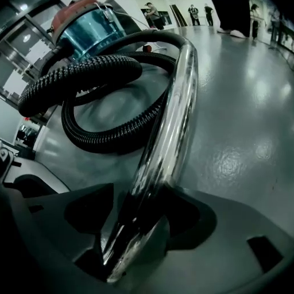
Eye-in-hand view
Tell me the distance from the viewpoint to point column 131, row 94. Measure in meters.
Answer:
Approximately 0.217 m
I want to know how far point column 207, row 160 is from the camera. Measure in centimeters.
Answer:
Approximately 11.3 cm
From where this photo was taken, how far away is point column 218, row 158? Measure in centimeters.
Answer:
Approximately 10.8 cm
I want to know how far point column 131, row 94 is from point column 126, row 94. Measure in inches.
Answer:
Approximately 0.6 in
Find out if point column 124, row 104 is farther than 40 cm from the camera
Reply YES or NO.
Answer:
NO
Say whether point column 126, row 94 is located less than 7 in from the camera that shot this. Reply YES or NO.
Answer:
NO
